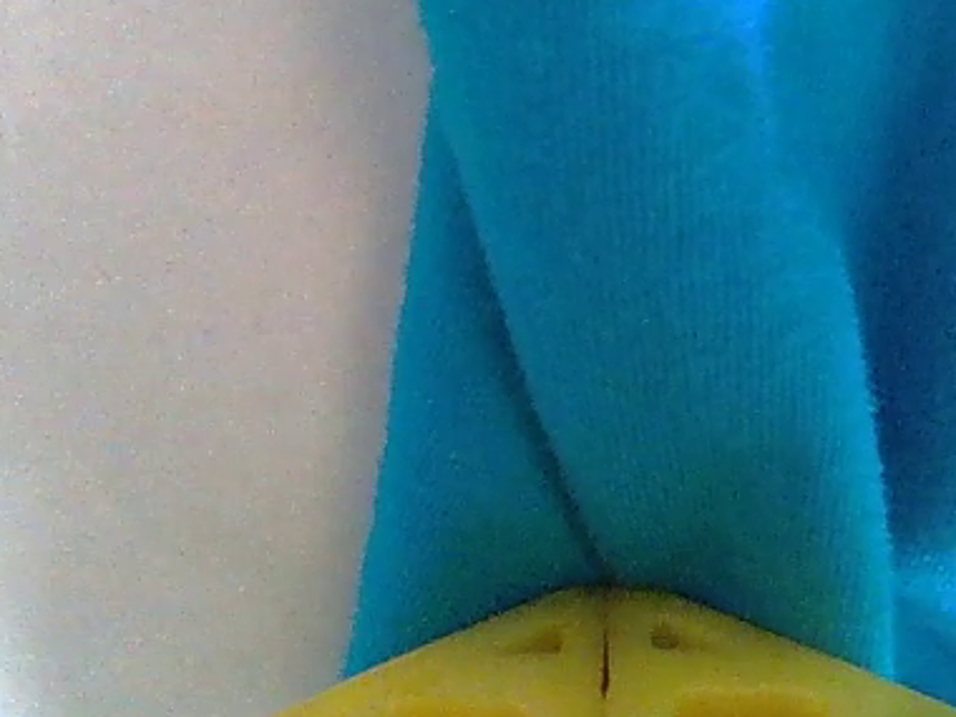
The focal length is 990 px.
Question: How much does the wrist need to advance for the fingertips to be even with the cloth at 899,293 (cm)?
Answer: About 1.4 cm.

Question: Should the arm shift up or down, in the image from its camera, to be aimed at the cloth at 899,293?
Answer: Up.

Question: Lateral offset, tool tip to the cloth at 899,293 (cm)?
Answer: 2.8 cm to the right.

